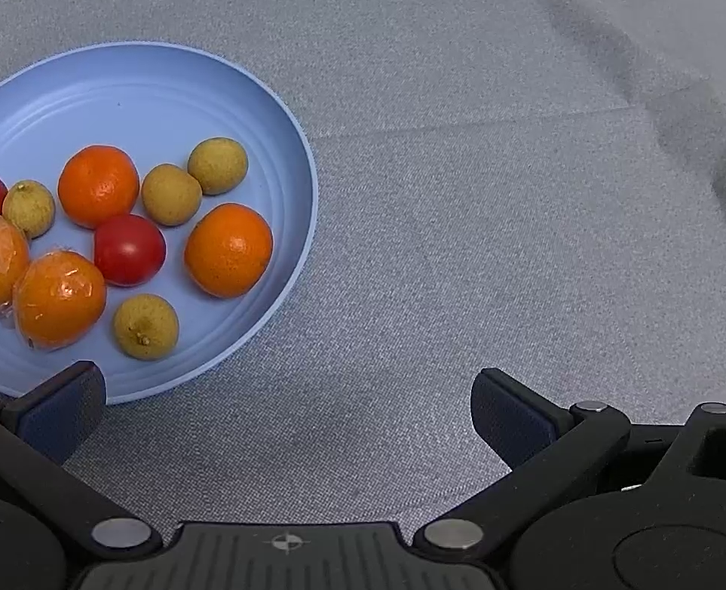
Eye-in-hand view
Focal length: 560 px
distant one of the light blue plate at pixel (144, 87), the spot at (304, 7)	The spot at (304, 7)
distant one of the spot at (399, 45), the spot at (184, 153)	The spot at (399, 45)
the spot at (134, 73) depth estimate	0.27 metres
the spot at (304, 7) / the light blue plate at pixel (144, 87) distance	0.13 metres
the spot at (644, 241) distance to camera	0.30 metres
